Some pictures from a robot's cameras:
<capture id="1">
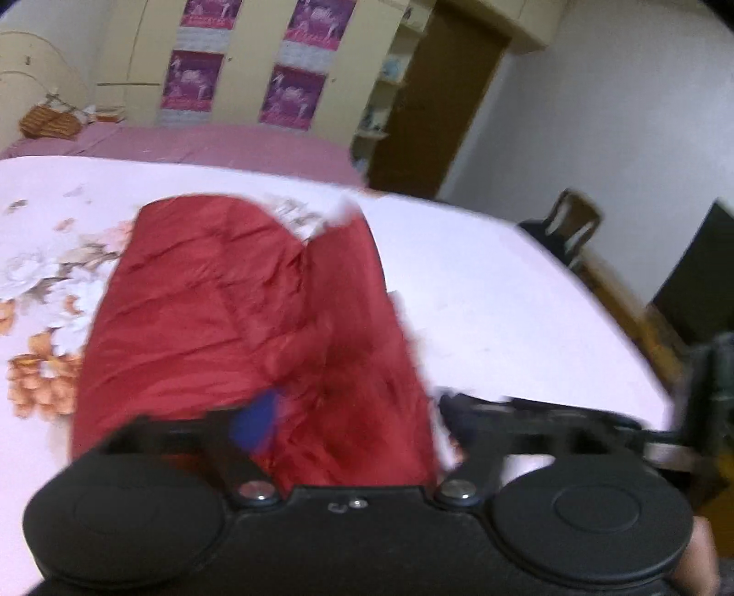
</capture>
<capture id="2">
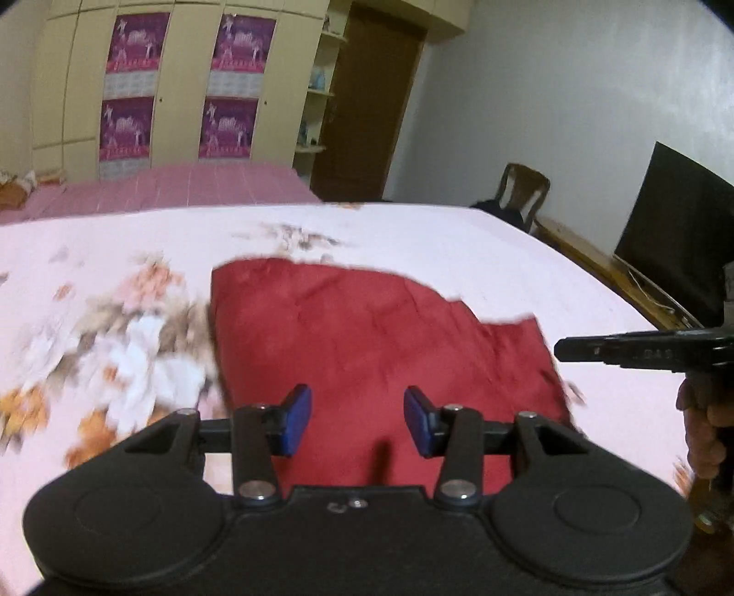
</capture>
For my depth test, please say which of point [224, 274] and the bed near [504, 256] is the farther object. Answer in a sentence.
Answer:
The bed near [504, 256] is further.
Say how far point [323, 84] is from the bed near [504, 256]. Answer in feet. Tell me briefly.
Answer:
Roughly 9.1 feet.
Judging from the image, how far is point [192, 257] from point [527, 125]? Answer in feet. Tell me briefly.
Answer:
approx 8.6 feet
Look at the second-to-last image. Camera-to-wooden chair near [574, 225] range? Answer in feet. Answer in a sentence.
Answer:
It's about 6.6 feet away.
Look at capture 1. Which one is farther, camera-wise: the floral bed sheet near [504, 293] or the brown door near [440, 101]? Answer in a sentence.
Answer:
The brown door is further away.
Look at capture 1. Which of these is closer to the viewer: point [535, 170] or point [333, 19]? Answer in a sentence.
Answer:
The closer one is point [333, 19].
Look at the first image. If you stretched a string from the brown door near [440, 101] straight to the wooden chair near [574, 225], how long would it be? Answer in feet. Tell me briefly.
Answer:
Approximately 5.8 feet.
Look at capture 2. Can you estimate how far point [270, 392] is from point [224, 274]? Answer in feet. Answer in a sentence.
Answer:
My estimate is 0.5 feet.
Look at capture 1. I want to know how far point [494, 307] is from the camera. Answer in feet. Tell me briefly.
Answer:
Roughly 1.5 feet from the viewpoint.
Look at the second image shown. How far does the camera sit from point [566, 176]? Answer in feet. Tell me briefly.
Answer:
6.4 feet, roughly.
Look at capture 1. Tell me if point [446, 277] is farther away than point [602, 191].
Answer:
nope
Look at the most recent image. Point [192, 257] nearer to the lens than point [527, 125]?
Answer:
yep
